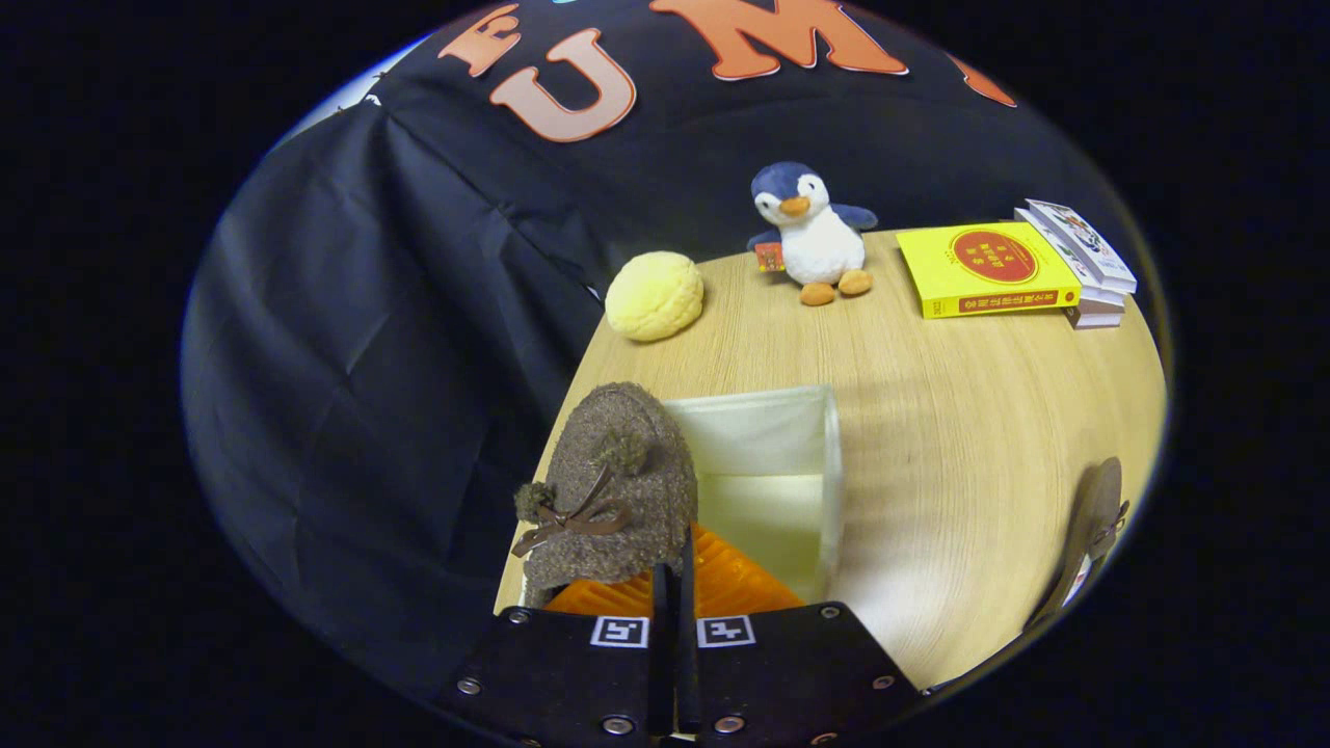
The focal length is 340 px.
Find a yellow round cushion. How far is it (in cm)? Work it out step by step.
Pixel: (653, 297)
Opposite edges: (606, 296), (702, 296)
Apparent span = 702 - 606 = 96 px
Real span: about 14.3 cm
Depth = focal length * real span / apparent span = 340 * 14.3 / 96 = 50.6 cm
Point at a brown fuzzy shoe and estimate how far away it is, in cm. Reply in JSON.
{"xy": [611, 505], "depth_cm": 12.2}
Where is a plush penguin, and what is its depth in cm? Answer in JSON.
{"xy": [819, 226], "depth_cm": 35.7}
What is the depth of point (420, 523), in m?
0.542
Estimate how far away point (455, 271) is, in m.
0.705
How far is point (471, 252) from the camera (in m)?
0.710
